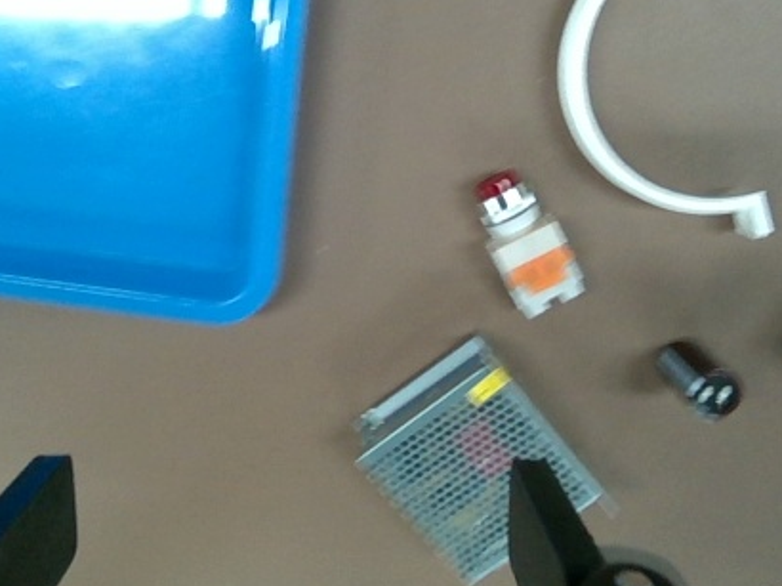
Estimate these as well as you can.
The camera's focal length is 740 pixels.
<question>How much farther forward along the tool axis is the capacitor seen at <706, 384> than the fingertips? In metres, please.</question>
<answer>0.238 m</answer>
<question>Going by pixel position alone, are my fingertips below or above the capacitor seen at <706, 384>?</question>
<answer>Below</answer>
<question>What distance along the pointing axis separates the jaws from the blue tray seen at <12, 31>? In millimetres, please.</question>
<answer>278 mm</answer>
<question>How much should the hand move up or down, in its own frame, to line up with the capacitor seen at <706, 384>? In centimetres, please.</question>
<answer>4.9 cm down</answer>
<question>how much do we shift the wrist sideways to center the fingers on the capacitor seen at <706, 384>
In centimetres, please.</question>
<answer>21.3 cm right</answer>
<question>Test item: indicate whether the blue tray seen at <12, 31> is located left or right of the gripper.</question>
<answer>Left</answer>
